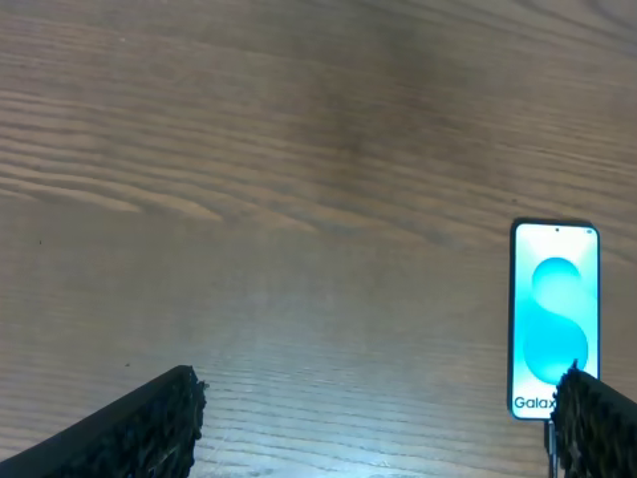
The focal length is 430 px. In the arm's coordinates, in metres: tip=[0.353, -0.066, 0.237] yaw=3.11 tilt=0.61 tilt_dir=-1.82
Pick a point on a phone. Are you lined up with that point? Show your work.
Phone: pixel (555, 276)
Spot straight below the gripper: (335, 324)
Error right in the picture ≈ 0.177 m
Error up in the picture ≈ 0.039 m
Picture right, in the arm's axes = (cos(yaw), sin(yaw)) = (cos(3.11), sin(3.11)) = (-1.000, 0.032)
Picture up, in the arm's axes = (-sin(yaw), cos(yaw)) = (-0.032, -1.000)
Move = error right × picture right + error up × picture up = 0.177 × (-1.000, 0.032) + 0.039 × (-0.032, -1.000) = (-0.178, -0.033) m
Target = tip + move = (0.353, -0.066) + (-0.178, -0.033) = (0.175, -0.099) m
Length of the move = √((-0.178)² + (-0.033)²) = 0.181 m
Lined up (within 0.02 m)? 0.181 ≥ 0.02, so no
